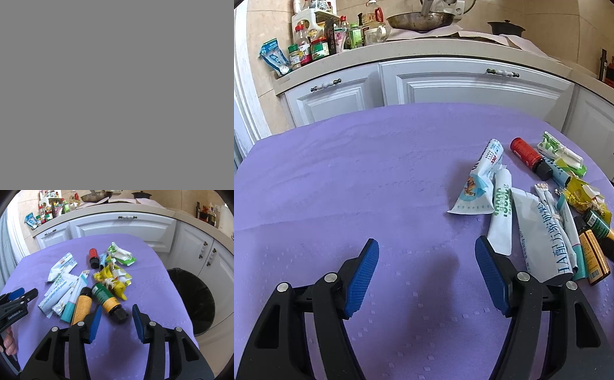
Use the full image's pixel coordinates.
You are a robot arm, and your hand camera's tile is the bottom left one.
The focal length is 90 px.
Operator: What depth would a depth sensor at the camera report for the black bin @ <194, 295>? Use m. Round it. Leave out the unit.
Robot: 0.29
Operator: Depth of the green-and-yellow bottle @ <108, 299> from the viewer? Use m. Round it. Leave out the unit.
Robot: 0.12
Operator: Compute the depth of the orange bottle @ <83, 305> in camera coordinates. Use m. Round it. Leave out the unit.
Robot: 0.12
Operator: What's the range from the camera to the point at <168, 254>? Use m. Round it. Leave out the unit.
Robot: 0.71
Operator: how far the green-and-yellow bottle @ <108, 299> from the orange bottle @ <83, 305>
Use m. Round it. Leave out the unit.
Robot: 0.04
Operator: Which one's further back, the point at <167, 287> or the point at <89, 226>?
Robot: point at <89, 226>
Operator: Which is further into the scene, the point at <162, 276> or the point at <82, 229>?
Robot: point at <82, 229>
